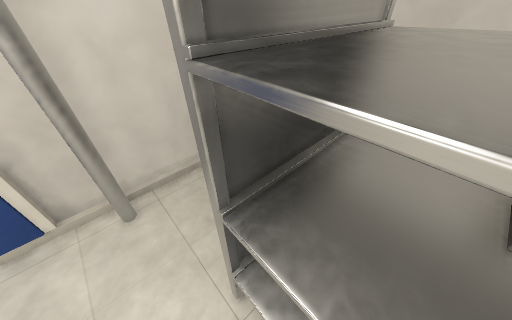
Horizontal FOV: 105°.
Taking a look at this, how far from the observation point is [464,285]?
48.8cm

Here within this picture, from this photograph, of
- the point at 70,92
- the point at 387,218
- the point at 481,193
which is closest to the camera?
the point at 387,218

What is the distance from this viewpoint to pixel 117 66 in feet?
4.591

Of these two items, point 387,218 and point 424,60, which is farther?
point 387,218

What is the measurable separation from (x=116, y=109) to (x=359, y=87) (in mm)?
1782

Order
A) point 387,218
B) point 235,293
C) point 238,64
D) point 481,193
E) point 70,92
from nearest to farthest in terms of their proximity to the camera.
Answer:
point 238,64 → point 387,218 → point 481,193 → point 235,293 → point 70,92

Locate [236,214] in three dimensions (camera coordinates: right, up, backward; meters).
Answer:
(-0.066, -0.185, -0.666)

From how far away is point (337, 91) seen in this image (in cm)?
21.5

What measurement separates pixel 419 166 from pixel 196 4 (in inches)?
39.50

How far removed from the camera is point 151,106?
5.483 ft

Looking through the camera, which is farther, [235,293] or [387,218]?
[235,293]

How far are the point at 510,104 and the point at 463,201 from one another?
29.34 inches

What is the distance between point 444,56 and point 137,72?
1757 mm

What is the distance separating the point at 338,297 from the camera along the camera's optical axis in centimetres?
47.2

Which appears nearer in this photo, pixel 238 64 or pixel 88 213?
pixel 238 64

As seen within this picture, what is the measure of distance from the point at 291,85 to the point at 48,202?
2.084m

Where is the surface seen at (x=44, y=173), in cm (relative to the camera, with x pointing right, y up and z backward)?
(-150.3, -9.6, -139.3)

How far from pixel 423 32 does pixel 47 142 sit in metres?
2.109

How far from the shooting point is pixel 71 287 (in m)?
1.233

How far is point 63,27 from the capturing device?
115.2 cm

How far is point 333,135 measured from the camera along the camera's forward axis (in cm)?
101.8

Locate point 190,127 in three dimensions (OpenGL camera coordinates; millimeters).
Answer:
(-673, 334, -2013)

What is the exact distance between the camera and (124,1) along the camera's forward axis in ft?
4.184
